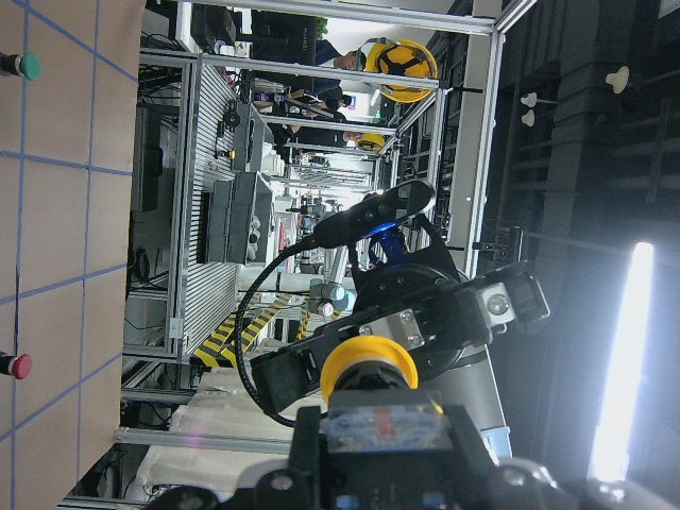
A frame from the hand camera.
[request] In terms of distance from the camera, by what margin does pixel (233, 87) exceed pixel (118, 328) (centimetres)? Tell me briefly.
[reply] Depth difference is 123 centimetres.
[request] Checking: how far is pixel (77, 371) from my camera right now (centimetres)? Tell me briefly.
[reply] 108 centimetres.
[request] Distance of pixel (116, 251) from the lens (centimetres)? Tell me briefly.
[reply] Approximately 123 centimetres.
